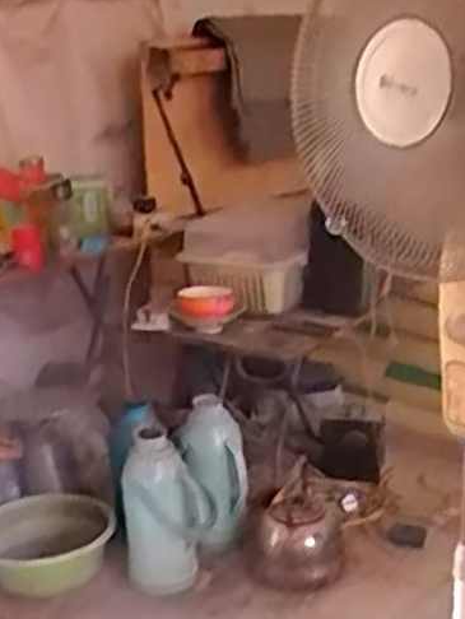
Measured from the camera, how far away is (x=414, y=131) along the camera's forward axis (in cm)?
110.7

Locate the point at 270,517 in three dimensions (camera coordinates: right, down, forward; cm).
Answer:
(9.4, 51.2, 228.8)

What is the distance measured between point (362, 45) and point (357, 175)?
0.18 metres

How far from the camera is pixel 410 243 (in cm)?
125.1

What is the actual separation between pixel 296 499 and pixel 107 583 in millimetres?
497

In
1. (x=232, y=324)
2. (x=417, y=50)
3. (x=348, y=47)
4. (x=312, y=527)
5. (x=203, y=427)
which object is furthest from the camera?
(x=232, y=324)

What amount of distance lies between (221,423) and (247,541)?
318 millimetres

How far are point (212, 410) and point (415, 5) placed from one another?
1.48 meters

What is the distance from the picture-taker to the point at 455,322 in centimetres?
131.3

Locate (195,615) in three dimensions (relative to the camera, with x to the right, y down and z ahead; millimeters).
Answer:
(-88, 715, 2154)

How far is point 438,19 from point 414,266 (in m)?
0.29

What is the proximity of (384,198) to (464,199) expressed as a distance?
109 mm

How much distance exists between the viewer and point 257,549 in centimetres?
228.8

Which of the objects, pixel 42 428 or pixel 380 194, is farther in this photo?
pixel 42 428

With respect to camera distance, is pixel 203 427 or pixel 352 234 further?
pixel 203 427

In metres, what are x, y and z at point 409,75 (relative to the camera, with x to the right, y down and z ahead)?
(0.209, -0.273, 1.143)

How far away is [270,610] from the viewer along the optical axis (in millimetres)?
2152

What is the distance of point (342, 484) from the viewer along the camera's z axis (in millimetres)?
2753

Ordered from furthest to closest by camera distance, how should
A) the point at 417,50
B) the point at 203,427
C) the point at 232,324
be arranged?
the point at 232,324 → the point at 203,427 → the point at 417,50

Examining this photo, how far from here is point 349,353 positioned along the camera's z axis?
2.87 m

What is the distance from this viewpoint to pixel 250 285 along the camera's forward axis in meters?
2.84

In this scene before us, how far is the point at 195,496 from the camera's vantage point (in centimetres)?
223.5
